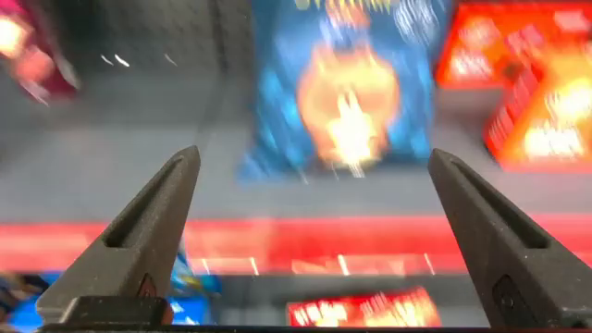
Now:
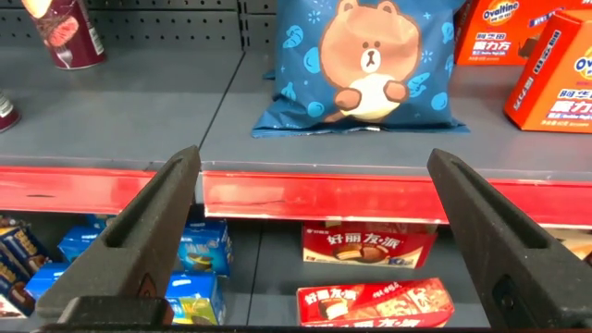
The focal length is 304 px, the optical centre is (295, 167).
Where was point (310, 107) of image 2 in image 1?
[289, 151]
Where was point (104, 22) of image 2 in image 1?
[77, 51]
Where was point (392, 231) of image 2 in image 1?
hidden
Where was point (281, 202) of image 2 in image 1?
[268, 251]
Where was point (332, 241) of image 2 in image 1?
hidden
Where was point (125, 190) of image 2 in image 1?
hidden
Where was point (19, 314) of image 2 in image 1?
out of view
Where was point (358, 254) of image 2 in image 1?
hidden
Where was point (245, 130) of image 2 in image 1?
[228, 173]
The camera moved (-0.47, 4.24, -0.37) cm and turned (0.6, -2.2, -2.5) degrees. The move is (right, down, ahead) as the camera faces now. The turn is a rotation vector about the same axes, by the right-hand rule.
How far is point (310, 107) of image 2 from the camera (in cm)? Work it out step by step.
Match in image 1: (289, 151)
Lens distortion: small
Without the rotation = (289, 151) rotated by (-0.6, 2.2, 2.5) degrees = (301, 154)
Parallax in y = 154 - 107 = 47 px
Pixels from centre = 154 - 167 = -13 px
Depth = (focal length * move down - pixels from centre * move ahead) / parallax = (304 * 4.24 - (-13) * (-0.37)) / 47 = (1288.96 - 4.81) / 47 = 1284.15 / 47 = 27.3 cm
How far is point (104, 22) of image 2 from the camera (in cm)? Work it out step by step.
Match in image 1: (77, 51)
Lens distortion: small
Without the rotation = (77, 51) rotated by (-0.6, 2.2, 2.5) degrees = (100, 49)
Parallax in y = 49 - 22 = 27 px
Pixels from centre = 49 - 167 = -118 px
Depth = (focal length * move down - pixels from centre * move ahead) / parallax = (304 * 4.24 - (-118) * (-0.37)) / 27 = (1288.96 - 43.66) / 27 = 1245.3 / 27 = 46.1 cm
